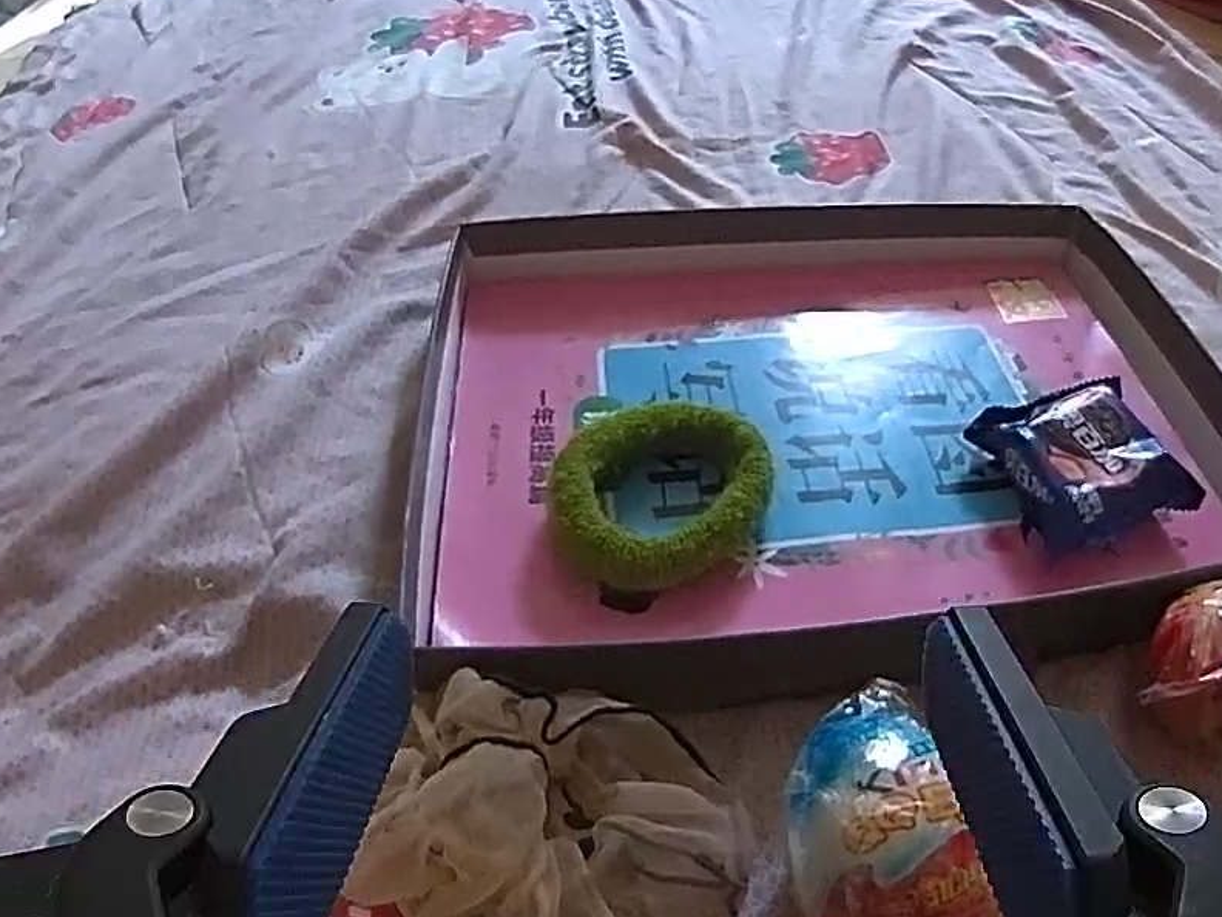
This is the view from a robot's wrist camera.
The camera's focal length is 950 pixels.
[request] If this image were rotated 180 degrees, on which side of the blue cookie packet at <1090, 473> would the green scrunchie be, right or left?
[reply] right
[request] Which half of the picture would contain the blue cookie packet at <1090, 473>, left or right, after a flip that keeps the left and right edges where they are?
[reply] right
